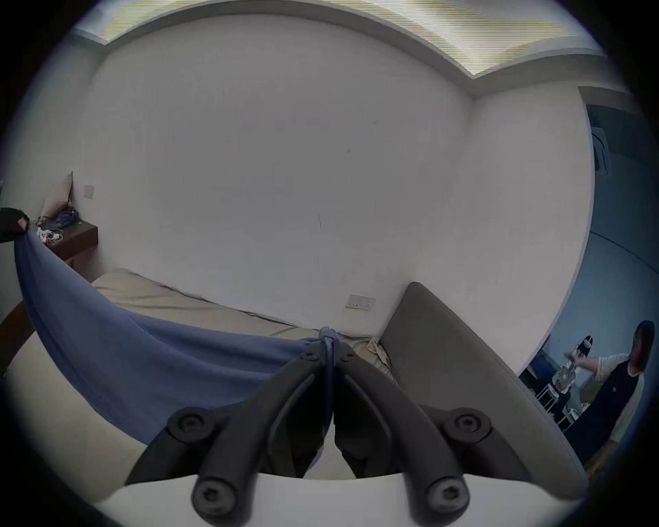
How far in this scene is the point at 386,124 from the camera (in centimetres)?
81.4

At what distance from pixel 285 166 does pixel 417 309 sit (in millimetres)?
1017

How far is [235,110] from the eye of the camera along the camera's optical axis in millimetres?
692

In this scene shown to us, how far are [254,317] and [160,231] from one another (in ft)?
2.533

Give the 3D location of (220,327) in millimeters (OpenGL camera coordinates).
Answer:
(-578, -338, -903)

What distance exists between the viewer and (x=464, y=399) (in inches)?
20.14

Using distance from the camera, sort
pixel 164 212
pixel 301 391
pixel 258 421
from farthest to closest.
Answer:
1. pixel 164 212
2. pixel 301 391
3. pixel 258 421

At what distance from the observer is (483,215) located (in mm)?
746

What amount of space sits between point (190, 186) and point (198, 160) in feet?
0.457

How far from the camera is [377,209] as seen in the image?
0.980 meters

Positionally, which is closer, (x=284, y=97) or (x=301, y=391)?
(x=301, y=391)

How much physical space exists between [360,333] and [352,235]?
68.2 centimetres

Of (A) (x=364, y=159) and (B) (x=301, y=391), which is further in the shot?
(A) (x=364, y=159)

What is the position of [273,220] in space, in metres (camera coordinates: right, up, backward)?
(-0.281, 0.217, -0.933)

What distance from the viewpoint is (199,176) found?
78.9 cm

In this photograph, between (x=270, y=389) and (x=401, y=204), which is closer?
(x=270, y=389)

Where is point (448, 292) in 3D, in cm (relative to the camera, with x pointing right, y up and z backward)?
(61.7, -14.6, -88.9)

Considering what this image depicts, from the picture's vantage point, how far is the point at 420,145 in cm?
87.1

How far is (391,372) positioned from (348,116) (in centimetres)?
141.4

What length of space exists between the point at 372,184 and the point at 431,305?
2.259ft

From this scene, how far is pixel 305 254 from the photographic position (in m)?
1.020

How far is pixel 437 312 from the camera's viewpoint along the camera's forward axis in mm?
849

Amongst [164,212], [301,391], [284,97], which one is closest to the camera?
[301,391]
